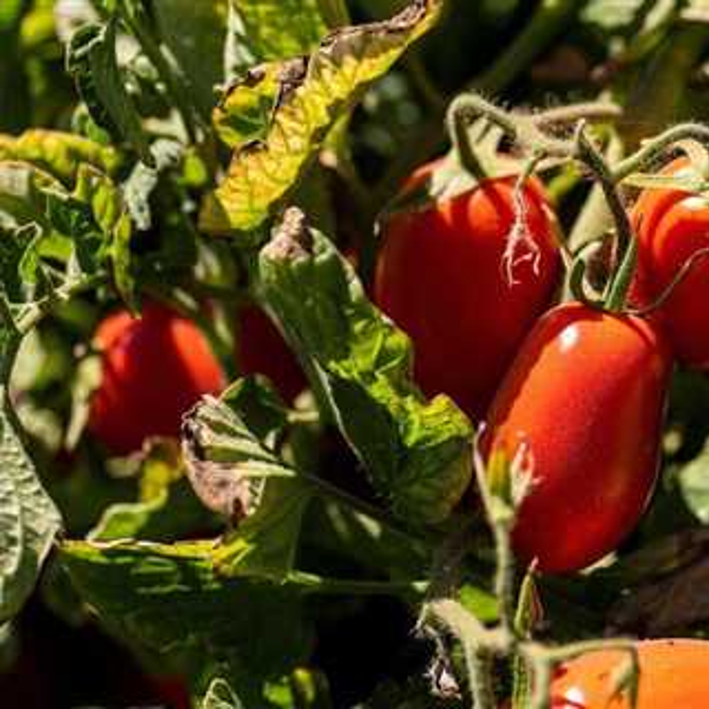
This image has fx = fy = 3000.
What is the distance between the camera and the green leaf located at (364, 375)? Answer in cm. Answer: Approx. 80.9 centimetres.
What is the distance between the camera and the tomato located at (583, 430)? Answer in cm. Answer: Approx. 79.2 centimetres.
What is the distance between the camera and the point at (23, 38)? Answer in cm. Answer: Approx. 101.0 centimetres.
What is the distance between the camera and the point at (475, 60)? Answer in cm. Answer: Approx. 105.6 centimetres.
